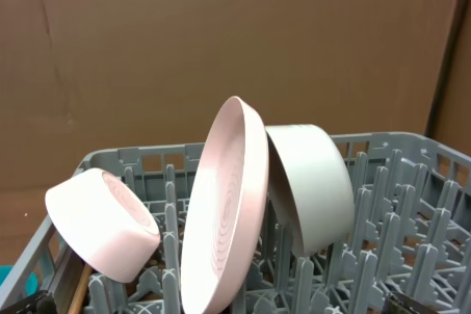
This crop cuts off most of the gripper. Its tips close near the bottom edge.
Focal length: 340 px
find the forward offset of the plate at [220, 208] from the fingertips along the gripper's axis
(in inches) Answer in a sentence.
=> Along the gripper's pointing direction, the plate at [220, 208] lies ahead of the fingertips by 8.6 inches.
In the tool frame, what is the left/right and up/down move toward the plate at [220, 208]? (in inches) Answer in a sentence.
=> To line the gripper up with the plate at [220, 208] in its own frame, it should move 0.1 inches to the right and 3.4 inches down.
